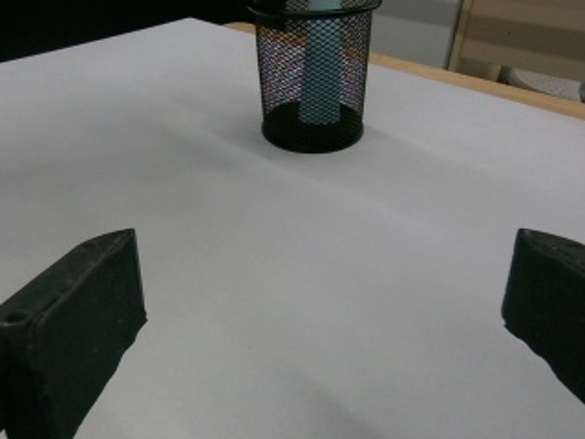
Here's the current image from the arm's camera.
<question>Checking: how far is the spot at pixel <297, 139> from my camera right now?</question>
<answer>29.5 cm.</answer>
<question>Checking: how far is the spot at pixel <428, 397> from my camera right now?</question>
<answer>15.5 cm.</answer>
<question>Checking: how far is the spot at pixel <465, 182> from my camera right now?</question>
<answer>26.8 cm.</answer>
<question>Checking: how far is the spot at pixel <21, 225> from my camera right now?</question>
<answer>23.5 cm.</answer>
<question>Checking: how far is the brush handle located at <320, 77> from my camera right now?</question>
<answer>26.5 cm.</answer>
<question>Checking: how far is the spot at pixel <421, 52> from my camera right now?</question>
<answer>143.1 cm.</answer>
